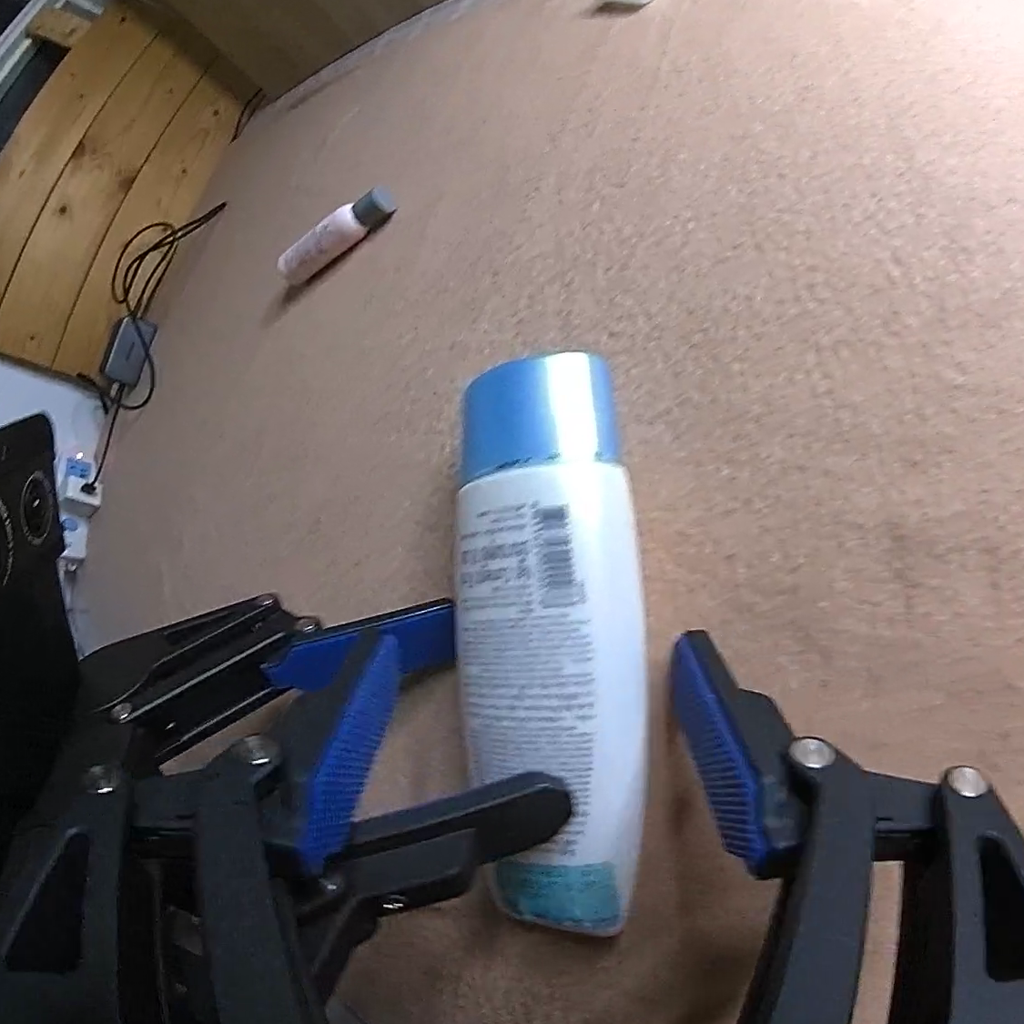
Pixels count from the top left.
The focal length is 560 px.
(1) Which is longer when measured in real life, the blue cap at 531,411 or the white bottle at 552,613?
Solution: the white bottle
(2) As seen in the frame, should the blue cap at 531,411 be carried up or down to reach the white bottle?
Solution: down
